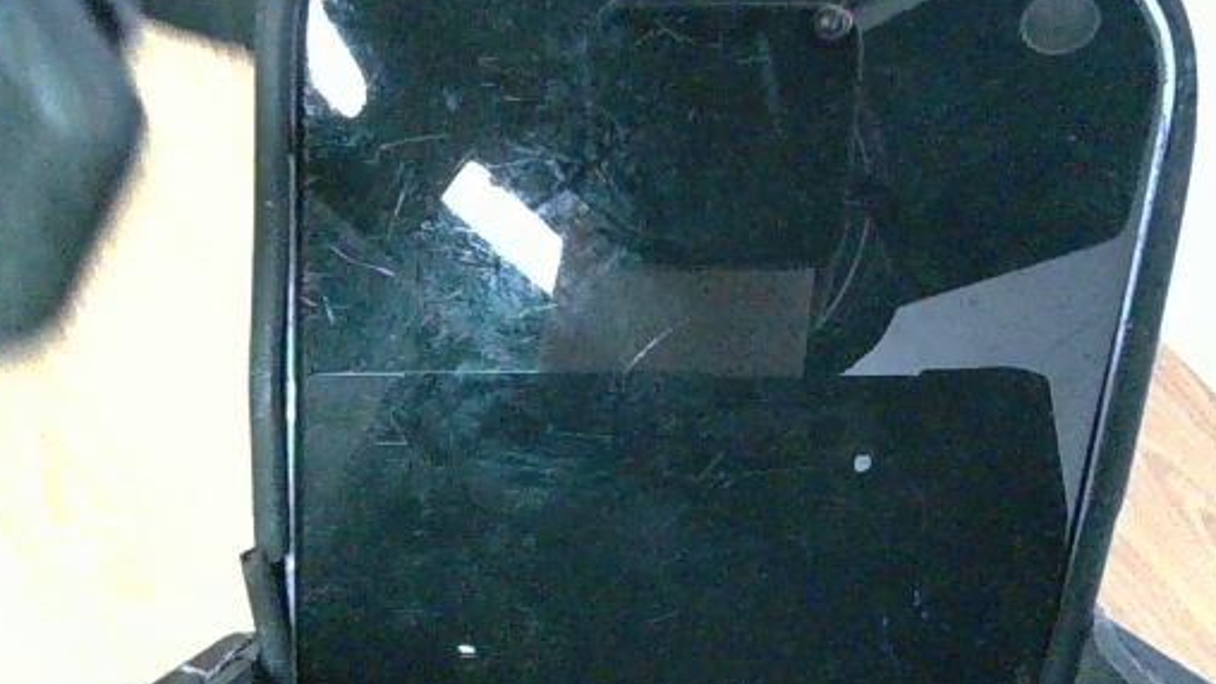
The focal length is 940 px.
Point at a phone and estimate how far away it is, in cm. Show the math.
Pixel: (704, 235)
Opposite edges: (275, 387), (1112, 403)
Apparent size = sqrt((1112 - 275)^2 + (403 - 387)^2) = 837 px
Physical size ≈ 7.4 cm
Depth = focal length * physical size / apparent size = 940 * 7.4 / 837 = 8.3 cm
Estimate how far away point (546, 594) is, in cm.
8.6
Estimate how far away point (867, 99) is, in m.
0.077
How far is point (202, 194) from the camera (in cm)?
39.6
